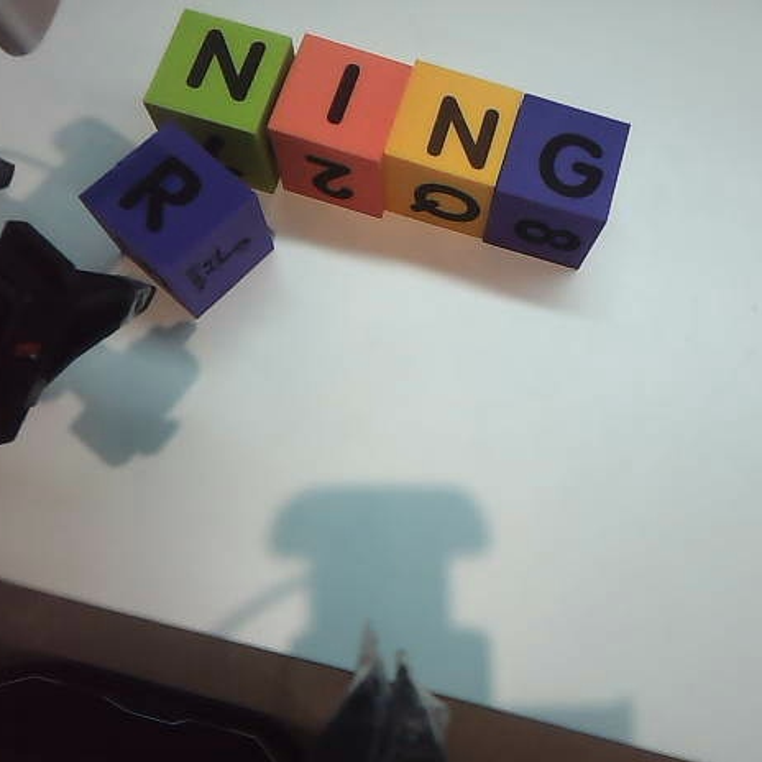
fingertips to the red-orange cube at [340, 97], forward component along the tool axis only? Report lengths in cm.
approximately 28.5 centimetres
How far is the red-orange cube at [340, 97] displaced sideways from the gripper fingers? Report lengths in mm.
left: 49 millimetres
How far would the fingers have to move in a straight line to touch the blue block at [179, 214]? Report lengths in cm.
approximately 26.2 centimetres
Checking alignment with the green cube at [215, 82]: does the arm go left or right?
left
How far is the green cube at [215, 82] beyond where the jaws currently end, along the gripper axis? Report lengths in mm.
approximately 283 millimetres
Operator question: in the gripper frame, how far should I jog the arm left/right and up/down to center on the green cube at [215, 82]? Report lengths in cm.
left: 10.2 centimetres; up: 2.6 centimetres
